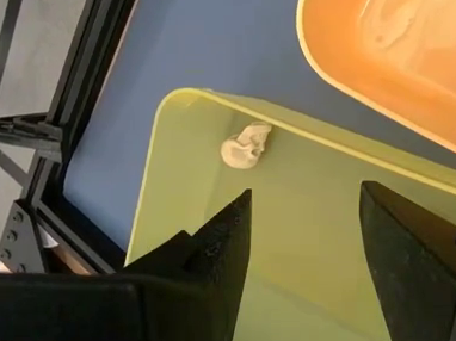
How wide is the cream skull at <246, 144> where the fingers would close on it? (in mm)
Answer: 19mm.
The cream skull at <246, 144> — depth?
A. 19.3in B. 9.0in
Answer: B
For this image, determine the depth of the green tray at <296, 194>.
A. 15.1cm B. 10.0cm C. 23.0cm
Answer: C
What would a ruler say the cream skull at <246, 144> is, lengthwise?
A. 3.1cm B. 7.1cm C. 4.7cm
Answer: A
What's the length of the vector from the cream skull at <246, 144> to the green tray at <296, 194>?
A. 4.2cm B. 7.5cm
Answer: A
